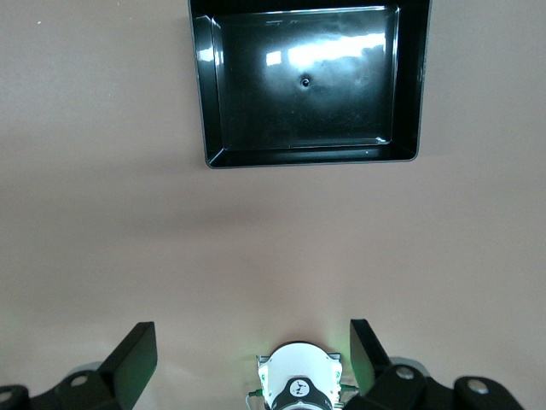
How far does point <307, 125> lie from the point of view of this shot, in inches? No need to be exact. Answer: Looks like 23 in.
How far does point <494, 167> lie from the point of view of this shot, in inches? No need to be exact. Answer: Looks like 23 in.
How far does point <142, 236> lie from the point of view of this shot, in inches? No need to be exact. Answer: Looks like 26 in.
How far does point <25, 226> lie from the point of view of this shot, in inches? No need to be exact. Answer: Looks like 27 in.
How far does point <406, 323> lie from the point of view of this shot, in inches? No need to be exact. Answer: Looks like 28 in.
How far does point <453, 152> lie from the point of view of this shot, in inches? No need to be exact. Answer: Looks like 23 in.
